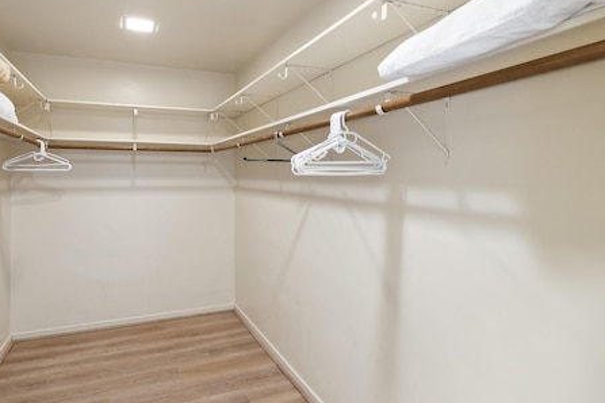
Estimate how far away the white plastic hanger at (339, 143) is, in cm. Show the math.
Edges: (290, 157), (390, 157)
Physical size: about 39.2 cm
Size in pixels = 390 - 290 = 100 px
Focal length: about 350 px
Distance from the camera = focal length * physical size / size in pixels = 350 * 39.2 / 100 = 137.2 cm
